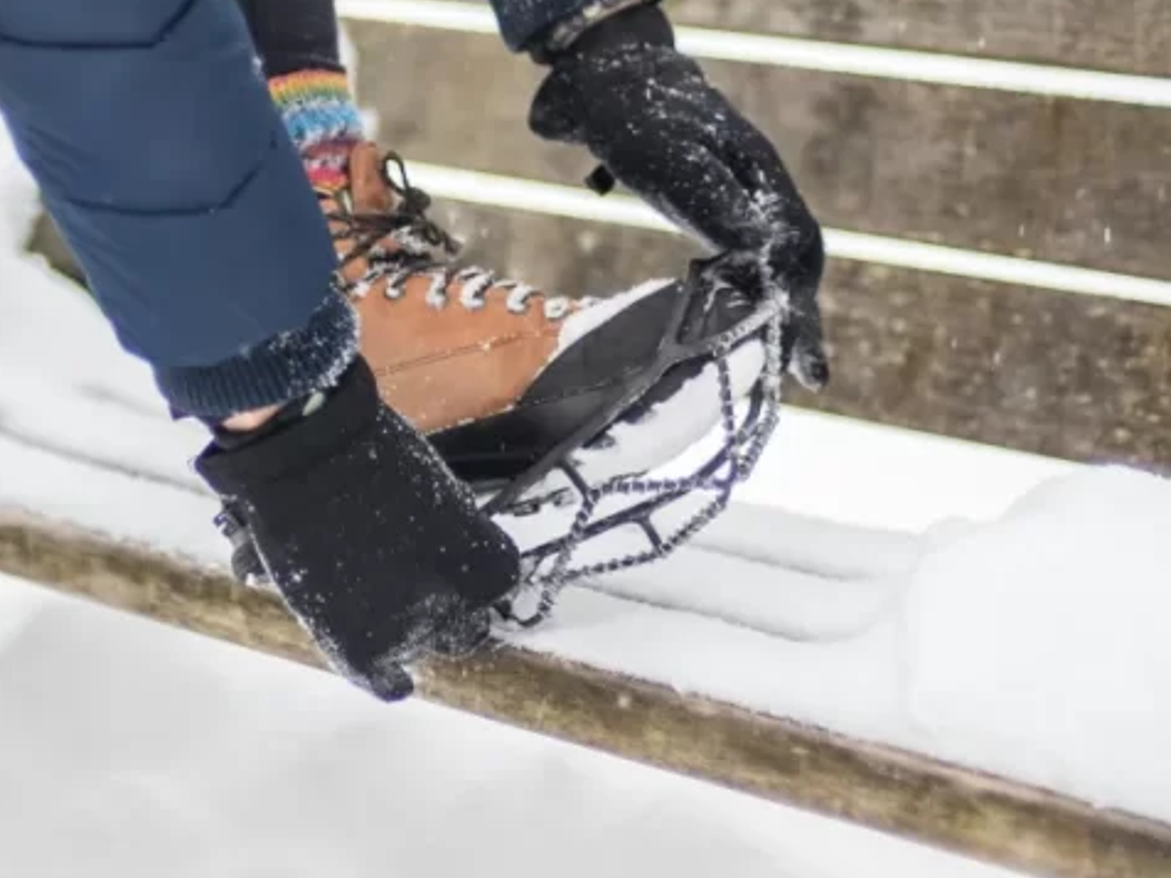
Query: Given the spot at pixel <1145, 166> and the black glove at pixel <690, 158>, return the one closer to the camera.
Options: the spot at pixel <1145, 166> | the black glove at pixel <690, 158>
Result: the black glove at pixel <690, 158>
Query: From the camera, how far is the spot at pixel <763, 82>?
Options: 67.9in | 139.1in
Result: 67.9in
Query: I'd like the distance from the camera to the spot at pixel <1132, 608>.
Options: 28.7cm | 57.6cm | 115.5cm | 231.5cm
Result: 115.5cm
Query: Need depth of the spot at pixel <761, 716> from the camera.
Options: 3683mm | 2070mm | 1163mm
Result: 1163mm
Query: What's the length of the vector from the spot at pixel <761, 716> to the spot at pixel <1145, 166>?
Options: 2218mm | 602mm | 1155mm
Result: 602mm
